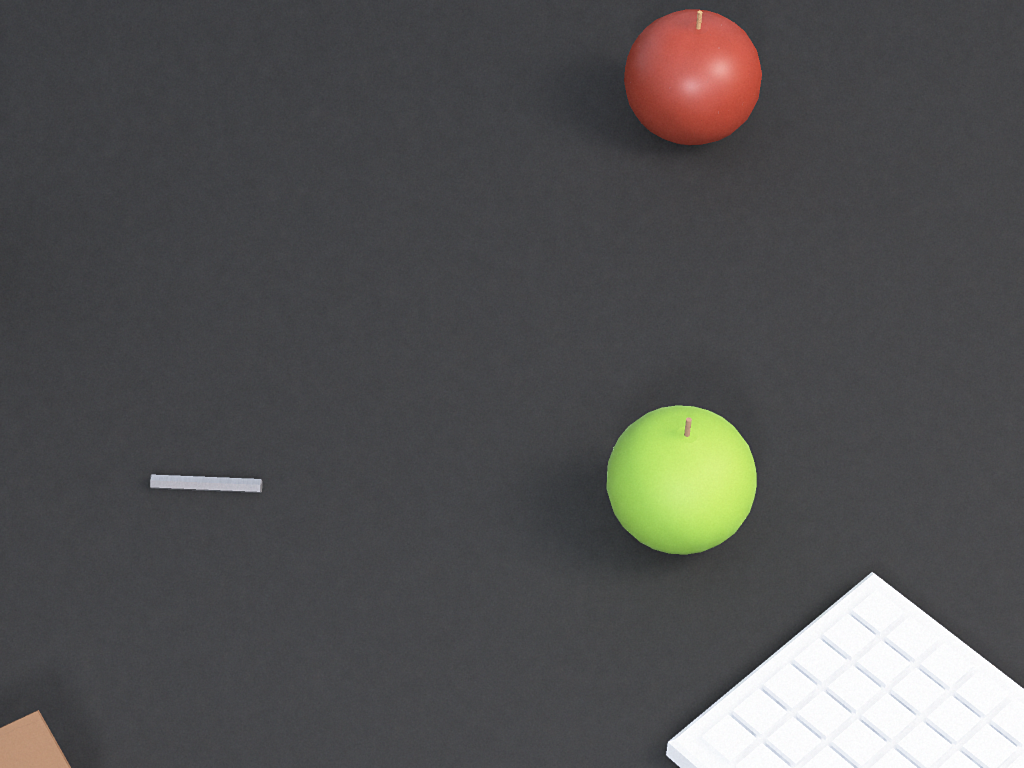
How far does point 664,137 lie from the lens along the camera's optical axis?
1.154m

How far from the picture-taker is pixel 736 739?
2.963ft

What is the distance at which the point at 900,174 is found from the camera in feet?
3.807

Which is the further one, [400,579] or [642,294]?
[642,294]

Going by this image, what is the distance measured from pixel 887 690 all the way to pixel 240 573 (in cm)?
28.7

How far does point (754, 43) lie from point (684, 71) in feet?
0.397

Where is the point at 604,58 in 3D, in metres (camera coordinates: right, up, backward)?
(0.051, 0.180, -1.218)

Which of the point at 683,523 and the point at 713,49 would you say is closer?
the point at 683,523

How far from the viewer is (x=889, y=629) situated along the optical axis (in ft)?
3.103

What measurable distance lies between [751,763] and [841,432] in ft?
0.666

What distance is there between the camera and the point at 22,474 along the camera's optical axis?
1010 mm

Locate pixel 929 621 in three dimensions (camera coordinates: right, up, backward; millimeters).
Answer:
(180, -103, -949)

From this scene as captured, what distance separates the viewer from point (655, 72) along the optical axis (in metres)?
1.129

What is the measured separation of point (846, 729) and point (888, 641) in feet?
0.169

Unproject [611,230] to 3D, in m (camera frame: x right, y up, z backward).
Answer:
(0.051, 0.079, -1.127)

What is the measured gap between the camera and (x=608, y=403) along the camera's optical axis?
104.8 cm

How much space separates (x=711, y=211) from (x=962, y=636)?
0.283 meters

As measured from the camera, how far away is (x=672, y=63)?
112.5 cm

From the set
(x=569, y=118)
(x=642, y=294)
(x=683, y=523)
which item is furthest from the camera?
(x=569, y=118)

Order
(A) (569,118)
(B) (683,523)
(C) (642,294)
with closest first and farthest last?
(B) (683,523)
(C) (642,294)
(A) (569,118)

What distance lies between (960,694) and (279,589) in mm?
297

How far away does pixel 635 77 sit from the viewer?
1.141 meters

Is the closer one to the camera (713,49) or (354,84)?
(713,49)
